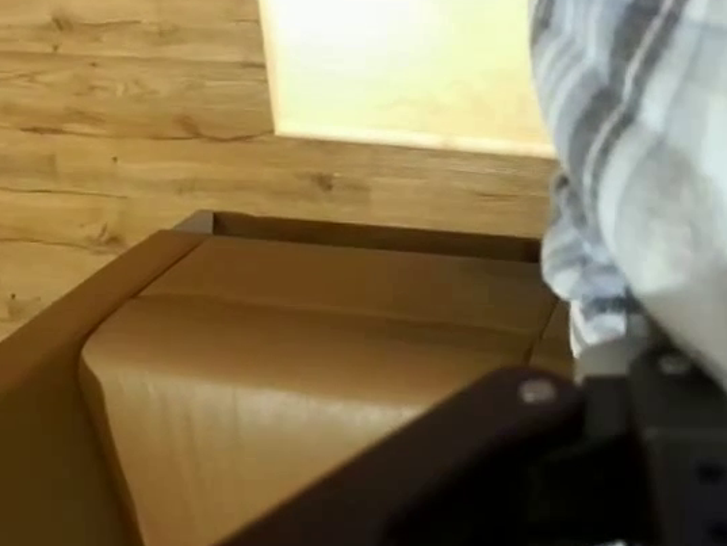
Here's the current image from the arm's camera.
- What depth does the camera see the surface at [39, 422] at? In m, please.
- 1.31 m
- For the surface at [412, 121] and the surface at [309, 290], whose distance to the camera is larger?
- The surface at [309, 290]
- Quick one: depth of the surface at [79, 508]? In m, please.
- 1.39 m
- How much larger is the depth of the surface at [67, 239] than that of the surface at [115, 451]? In m, please.
- 0.49 m
- From this vantage point, how far off is the surface at [280, 151]? In m, please.
- 1.63 m
